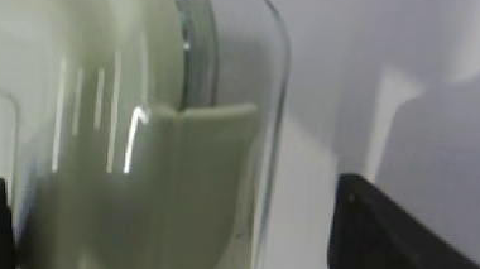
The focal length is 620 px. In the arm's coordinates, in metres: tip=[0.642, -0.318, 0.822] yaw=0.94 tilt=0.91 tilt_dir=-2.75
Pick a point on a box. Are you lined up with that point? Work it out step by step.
Box: pixel (86, 126)
Spot straight below the gripper: (169, 219)
Error right in the image ≈ 0.004 m
Error up in the image ≈ 0.019 m
Image right, in the arm's axes = (cos(yaw), sin(yaw)) = (cos(0.94), sin(0.94)) = (0.590, 0.808)
Image up, in the arm's axes = (-sin(yaw), cos(yaw)) = (-0.808, 0.590)
Move = error right * image right + error up * image up = 0.004 * (0.590, 0.808) + 0.019 * (-0.808, 0.590) = (-0.013, 0.014) m
Target = tip + move = (0.642, -0.318) + (-0.013, 0.014) = (0.629, -0.304) m
Distance to move = sqrt((-0.013)^2 + 0.014^2) = 0.019 m
Lined up (within 0.02 m)? 0.019 < 0.02, so yes
